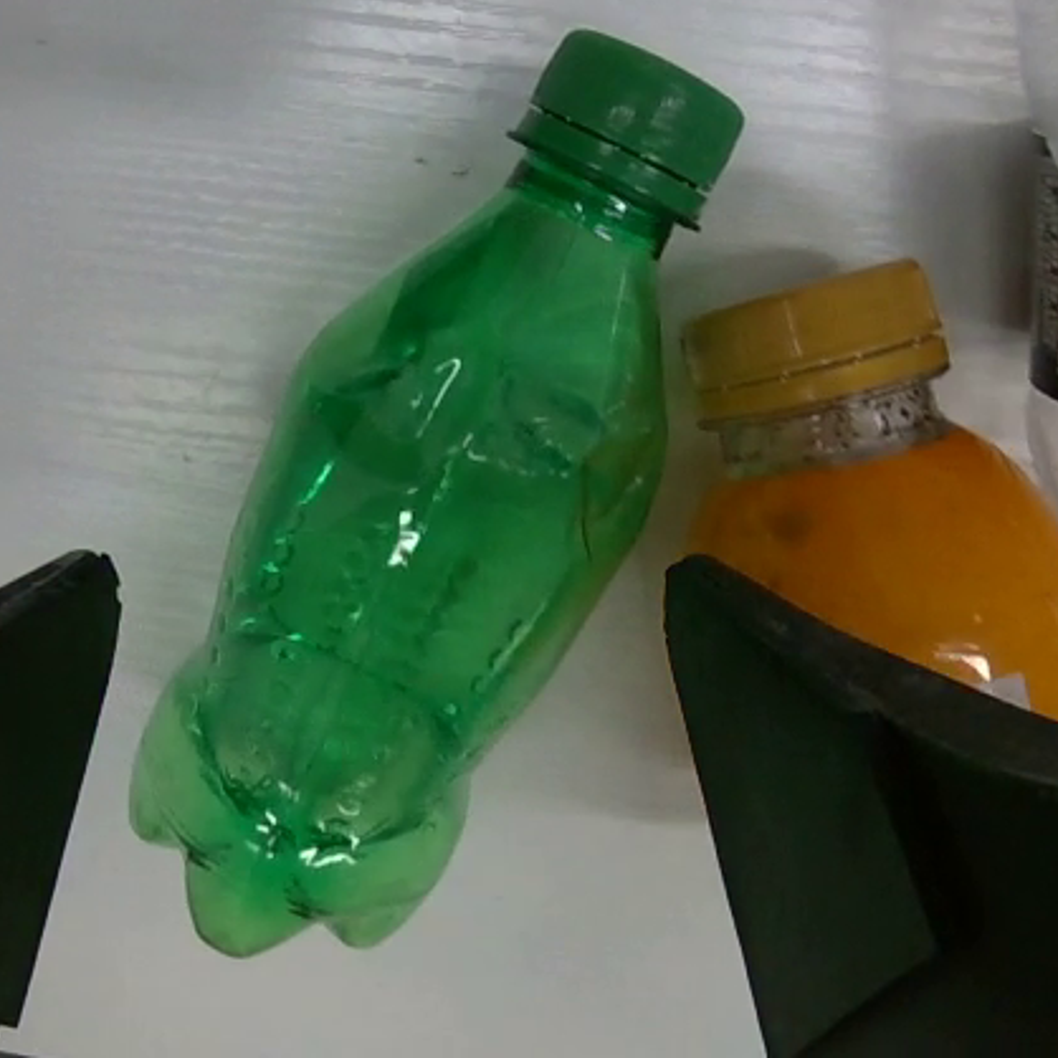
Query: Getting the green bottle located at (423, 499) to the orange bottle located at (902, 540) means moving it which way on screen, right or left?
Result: right
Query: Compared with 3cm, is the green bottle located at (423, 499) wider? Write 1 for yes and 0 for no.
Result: 1
